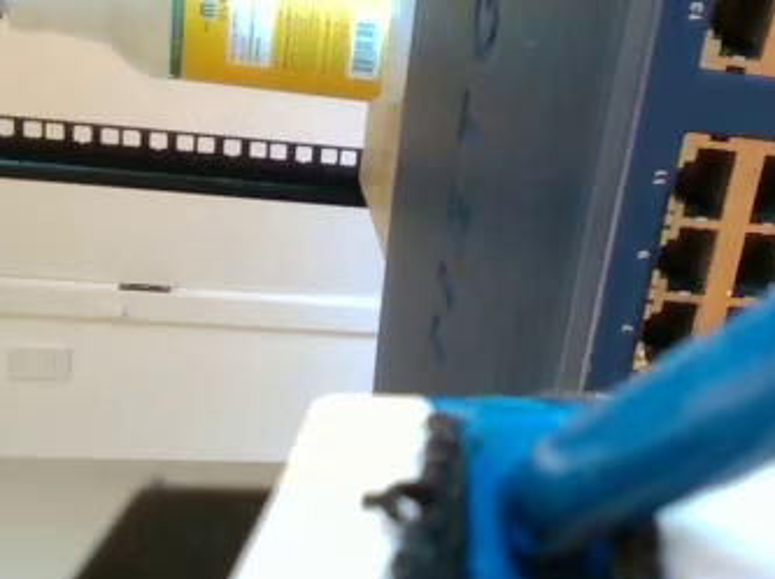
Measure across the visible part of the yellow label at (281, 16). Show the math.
True span: about 10.1 cm
Edges: (174, 4), (387, 29)
Span in pixels = sqrt((387 - 174)^2 + (29 - 4)^2) = 214 px
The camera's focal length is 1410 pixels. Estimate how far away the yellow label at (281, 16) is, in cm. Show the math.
Distance from the camera = focal length * true span / span in pixels = 1410 * 10.1 / 214 = 66.5 cm
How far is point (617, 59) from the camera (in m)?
0.246
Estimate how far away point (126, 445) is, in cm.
335.2
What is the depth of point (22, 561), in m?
3.229
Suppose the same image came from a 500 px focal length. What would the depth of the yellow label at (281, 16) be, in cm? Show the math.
Distance from the camera = focal length * true span / span in pixels = 500 * 10.1 / 214 = 23.6 cm
